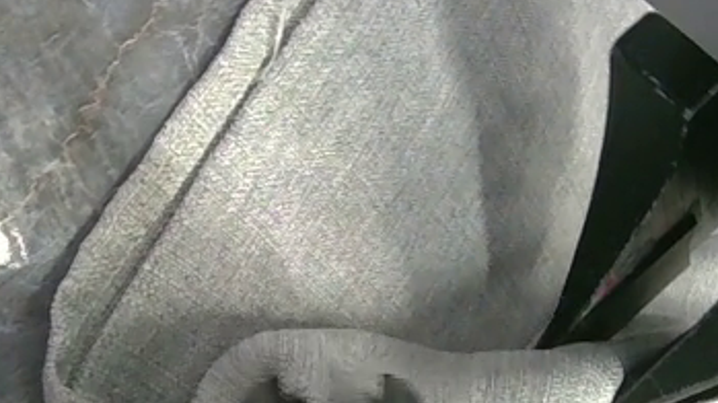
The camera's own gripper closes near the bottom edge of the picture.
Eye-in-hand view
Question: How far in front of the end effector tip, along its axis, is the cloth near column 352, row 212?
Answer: 53mm.

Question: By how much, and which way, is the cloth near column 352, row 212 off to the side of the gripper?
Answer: Right: 5mm.

